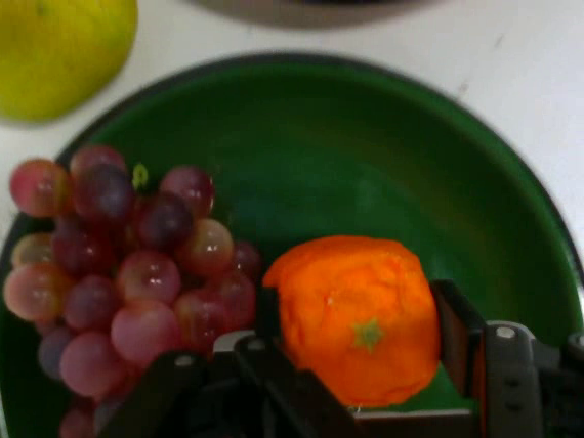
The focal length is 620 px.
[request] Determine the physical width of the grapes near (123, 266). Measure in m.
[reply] 0.020
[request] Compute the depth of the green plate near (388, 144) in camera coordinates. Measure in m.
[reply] 0.234
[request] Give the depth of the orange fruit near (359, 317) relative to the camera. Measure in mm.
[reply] 176
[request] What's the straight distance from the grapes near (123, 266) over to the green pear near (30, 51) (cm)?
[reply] 8.0
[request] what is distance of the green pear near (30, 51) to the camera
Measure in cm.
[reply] 21.1
